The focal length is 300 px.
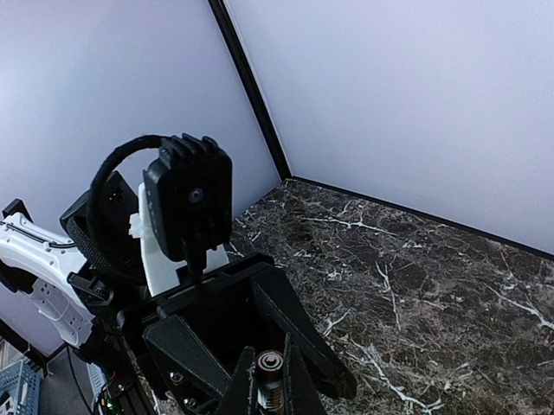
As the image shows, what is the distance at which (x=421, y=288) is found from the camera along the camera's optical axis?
49.3 centimetres

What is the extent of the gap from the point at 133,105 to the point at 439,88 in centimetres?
69.9

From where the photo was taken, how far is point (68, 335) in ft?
1.451

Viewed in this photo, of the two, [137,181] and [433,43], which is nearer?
[433,43]

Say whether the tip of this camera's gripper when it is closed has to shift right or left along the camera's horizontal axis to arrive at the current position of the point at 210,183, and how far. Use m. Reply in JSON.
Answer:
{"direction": "left", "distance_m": 0.027}

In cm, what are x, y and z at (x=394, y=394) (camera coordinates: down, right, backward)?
(28.4, 19.1, -36.2)

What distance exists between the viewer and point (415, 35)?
0.426 m

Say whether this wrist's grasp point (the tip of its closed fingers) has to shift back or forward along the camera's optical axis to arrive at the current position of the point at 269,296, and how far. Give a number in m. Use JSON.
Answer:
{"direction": "forward", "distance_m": 0.052}

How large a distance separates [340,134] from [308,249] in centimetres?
30.7

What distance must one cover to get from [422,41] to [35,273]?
693 millimetres

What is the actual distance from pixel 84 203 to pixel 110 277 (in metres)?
0.078

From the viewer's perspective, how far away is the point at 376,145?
0.670 m

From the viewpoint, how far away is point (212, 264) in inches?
7.46

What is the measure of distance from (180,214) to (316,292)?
1.643ft

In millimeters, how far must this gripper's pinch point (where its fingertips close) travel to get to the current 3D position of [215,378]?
32

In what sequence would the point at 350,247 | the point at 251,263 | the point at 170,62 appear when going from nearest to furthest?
the point at 251,263 < the point at 350,247 < the point at 170,62

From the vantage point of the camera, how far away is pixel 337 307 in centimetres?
53.4

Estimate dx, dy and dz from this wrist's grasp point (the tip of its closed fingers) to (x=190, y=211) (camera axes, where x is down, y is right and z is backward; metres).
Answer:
(-0.050, -0.036, -0.039)

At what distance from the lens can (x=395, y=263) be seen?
0.563 meters

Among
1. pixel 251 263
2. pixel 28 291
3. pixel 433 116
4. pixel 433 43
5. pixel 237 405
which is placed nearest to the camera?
pixel 237 405

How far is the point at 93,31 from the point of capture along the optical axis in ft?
1.798

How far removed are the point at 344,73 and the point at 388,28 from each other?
16.4cm

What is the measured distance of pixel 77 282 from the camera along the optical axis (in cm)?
24.0

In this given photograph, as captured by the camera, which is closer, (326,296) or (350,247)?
(326,296)

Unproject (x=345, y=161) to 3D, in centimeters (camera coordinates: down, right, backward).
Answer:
(-12.9, 21.1, -78.8)

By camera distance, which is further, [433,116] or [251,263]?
[433,116]

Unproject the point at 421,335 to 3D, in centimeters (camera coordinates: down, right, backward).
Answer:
(21.4, 25.7, -42.1)
